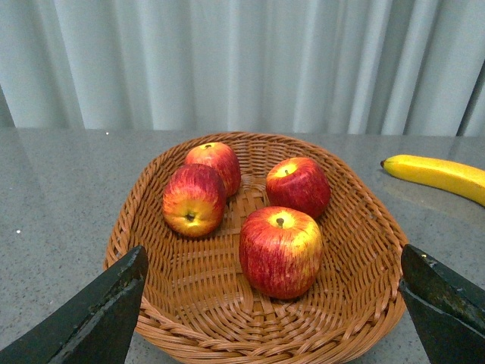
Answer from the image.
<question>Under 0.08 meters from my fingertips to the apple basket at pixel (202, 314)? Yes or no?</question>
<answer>no</answer>
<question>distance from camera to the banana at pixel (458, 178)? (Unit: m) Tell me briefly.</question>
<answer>Around 0.421 meters.</answer>
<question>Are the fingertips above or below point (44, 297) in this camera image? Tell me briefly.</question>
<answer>The fingertips appear above point (44, 297) in the camera image.</answer>
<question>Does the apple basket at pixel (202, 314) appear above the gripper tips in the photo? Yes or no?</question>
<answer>No.</answer>
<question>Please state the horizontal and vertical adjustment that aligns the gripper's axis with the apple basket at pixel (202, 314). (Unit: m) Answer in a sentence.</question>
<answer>Shift 0.040 meters left and 0.137 meters down.</answer>
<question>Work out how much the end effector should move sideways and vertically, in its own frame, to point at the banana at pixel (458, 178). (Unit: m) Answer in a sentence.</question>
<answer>Go 0.296 meters right and 0.132 meters down.</answer>
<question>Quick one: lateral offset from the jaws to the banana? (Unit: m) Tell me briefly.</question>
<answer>About 0.296 meters right.</answer>
